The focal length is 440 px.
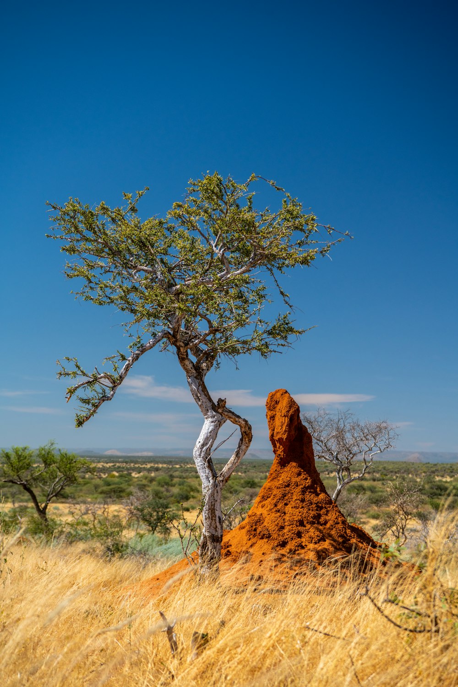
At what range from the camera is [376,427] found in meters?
17.7

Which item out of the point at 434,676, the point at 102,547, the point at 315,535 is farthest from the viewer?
the point at 102,547

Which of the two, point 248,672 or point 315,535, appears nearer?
point 248,672

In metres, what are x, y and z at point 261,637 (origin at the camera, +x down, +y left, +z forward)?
(2.42, -0.27, 3.65)

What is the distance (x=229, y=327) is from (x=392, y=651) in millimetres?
5687

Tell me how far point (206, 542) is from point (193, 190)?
6.72 metres

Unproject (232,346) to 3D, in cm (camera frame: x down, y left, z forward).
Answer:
(5, -6, 811)

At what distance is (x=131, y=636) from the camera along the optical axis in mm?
3967

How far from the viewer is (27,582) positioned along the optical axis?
610 cm

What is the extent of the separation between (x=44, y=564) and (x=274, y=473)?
15.7 feet

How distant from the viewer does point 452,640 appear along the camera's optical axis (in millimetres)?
2988

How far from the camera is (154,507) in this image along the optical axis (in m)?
21.6

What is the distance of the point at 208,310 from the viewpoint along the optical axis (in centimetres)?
797

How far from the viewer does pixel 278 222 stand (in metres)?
8.37

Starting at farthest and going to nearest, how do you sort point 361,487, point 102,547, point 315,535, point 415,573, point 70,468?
point 361,487, point 70,468, point 102,547, point 315,535, point 415,573

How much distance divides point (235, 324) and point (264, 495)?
336 cm

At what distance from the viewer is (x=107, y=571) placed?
880 cm

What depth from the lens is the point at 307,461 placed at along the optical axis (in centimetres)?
882

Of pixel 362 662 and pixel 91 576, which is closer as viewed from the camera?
pixel 362 662

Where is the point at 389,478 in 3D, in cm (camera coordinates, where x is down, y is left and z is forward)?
(1272, -1504, 4169)

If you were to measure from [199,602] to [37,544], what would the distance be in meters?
9.25

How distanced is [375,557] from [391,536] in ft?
31.3

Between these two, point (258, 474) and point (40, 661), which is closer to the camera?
point (40, 661)
